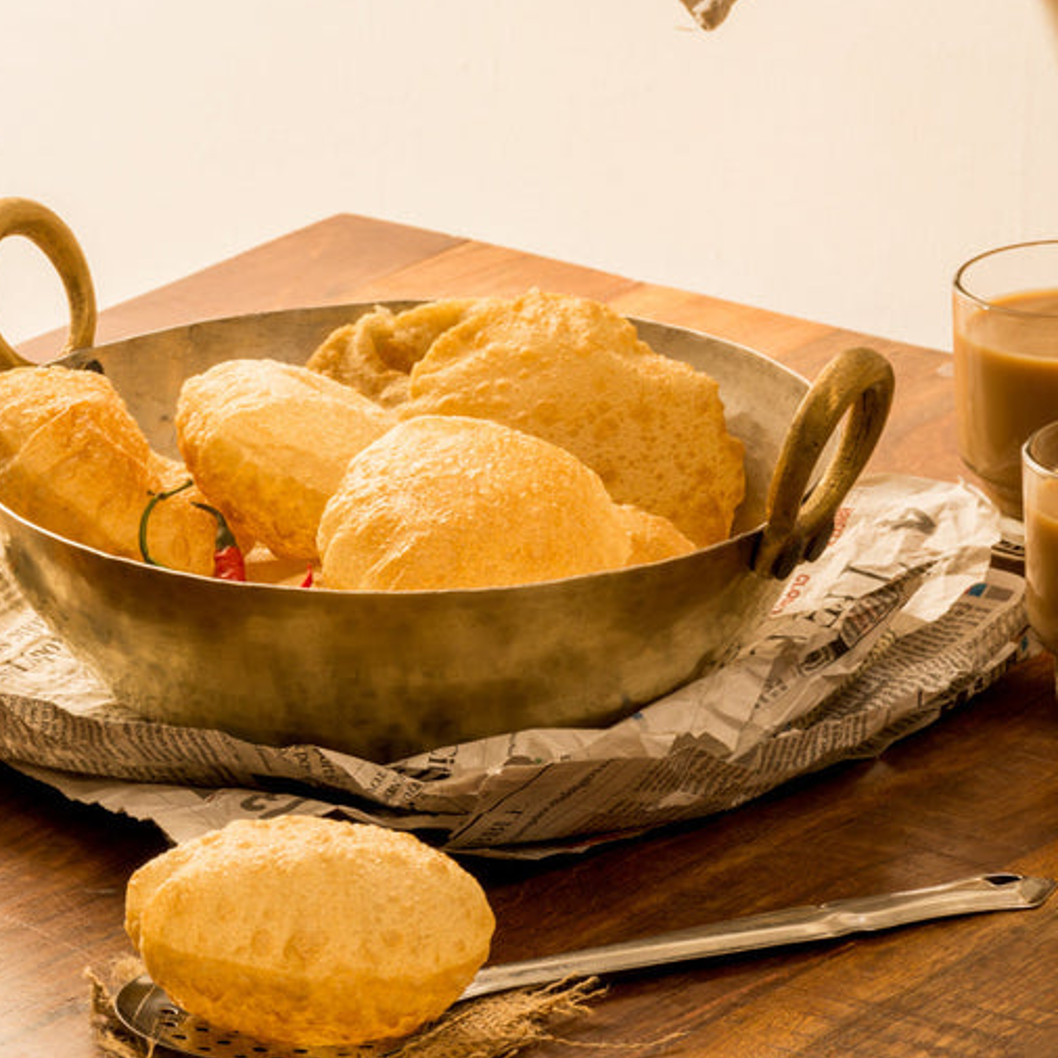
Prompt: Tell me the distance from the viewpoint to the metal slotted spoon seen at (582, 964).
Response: Roughly 93 cm from the viewpoint.

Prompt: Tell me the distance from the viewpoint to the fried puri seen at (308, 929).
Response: Roughly 87 cm from the viewpoint.

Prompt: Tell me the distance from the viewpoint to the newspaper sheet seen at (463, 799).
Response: Roughly 98 cm from the viewpoint.

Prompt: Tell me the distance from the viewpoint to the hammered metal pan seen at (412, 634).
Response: Roughly 97 cm from the viewpoint.

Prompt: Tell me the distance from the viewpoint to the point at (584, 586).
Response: Roughly 97 cm from the viewpoint.

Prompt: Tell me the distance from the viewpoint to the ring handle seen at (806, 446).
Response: Roughly 99 cm from the viewpoint.

